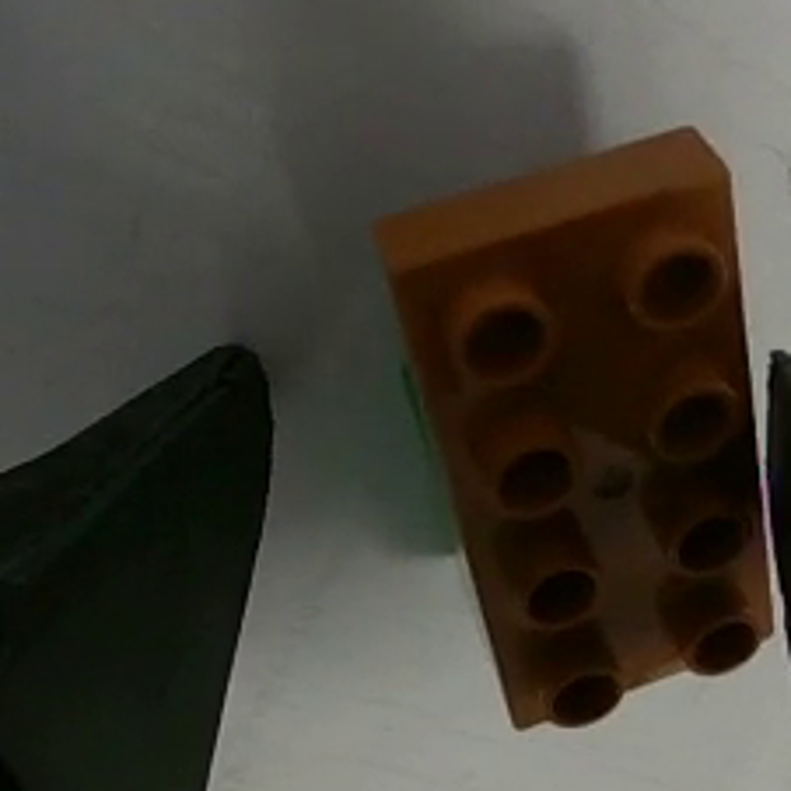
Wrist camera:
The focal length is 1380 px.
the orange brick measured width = 30 millimetres
